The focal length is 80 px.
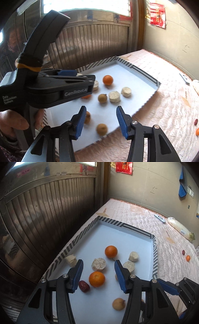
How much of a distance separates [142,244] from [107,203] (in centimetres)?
40.0

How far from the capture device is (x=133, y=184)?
0.526m

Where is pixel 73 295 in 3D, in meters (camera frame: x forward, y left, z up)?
(0.133, 0.055, -0.112)

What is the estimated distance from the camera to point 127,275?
78 mm

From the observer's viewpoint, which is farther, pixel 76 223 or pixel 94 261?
pixel 76 223

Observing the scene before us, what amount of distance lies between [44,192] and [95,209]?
0.537 meters

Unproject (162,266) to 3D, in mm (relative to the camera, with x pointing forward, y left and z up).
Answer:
(176, -209, -77)

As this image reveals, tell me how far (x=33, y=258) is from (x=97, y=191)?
65.4cm

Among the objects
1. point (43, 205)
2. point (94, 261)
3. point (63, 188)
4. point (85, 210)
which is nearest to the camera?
point (94, 261)

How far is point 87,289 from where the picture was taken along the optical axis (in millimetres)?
133

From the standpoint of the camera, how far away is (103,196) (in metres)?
0.651

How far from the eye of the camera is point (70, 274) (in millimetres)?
82

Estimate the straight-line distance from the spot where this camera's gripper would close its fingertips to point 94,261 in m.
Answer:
0.039

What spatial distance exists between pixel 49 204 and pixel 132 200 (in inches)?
29.88

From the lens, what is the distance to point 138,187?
0.531m

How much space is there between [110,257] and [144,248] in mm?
130

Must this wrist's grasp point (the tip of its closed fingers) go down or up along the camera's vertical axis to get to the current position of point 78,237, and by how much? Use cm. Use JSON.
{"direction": "up", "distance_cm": 5.1}

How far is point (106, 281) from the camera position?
0.159 m

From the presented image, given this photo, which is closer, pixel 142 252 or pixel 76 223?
pixel 142 252

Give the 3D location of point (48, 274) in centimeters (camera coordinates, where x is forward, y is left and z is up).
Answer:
(13.1, 10.9, -6.6)

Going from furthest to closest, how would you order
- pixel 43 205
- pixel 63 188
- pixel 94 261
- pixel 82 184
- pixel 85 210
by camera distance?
1. pixel 85 210
2. pixel 82 184
3. pixel 63 188
4. pixel 43 205
5. pixel 94 261

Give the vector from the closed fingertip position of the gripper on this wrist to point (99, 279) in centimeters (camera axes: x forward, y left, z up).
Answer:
(0.5, -0.3, -3.4)

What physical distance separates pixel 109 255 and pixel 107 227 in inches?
5.47

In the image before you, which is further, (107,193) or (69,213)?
(107,193)

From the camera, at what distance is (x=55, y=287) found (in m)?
0.062

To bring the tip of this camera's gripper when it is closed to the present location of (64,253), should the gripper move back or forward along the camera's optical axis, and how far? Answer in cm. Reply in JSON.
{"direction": "forward", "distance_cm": 3.8}

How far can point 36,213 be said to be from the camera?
17.7 centimetres
